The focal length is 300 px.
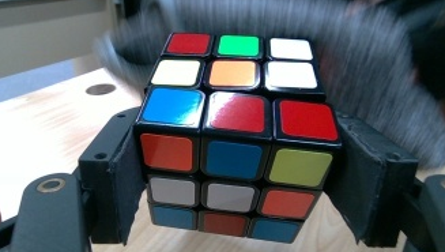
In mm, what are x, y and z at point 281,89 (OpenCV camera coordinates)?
(19, -12, 96)

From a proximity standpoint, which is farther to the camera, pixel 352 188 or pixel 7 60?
pixel 7 60

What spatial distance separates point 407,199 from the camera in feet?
0.237

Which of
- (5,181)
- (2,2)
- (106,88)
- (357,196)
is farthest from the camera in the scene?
(2,2)

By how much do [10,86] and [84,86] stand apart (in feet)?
4.119

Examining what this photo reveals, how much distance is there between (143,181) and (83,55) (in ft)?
6.126

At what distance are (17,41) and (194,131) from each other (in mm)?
1686

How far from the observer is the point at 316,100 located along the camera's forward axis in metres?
0.097

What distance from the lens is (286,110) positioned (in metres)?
0.091

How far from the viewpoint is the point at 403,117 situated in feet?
0.486

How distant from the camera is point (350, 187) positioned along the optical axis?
0.283ft

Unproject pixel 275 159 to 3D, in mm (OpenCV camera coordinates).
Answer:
(15, 10, 88)

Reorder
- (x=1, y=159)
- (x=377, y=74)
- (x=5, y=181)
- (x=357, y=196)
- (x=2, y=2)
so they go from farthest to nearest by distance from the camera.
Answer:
(x=2, y=2) > (x=1, y=159) > (x=5, y=181) > (x=377, y=74) > (x=357, y=196)

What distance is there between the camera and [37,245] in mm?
50

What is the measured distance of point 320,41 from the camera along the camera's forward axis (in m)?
0.142

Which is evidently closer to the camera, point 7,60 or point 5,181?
point 5,181

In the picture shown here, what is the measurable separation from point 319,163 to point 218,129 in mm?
31

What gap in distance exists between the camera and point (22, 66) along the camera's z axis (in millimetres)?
1431

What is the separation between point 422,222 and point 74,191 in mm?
78

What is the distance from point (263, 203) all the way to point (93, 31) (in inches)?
74.82

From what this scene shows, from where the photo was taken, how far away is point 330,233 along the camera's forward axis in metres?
0.240

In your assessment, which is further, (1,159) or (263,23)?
(1,159)

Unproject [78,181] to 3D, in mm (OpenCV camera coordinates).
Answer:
(-36, 14, 72)
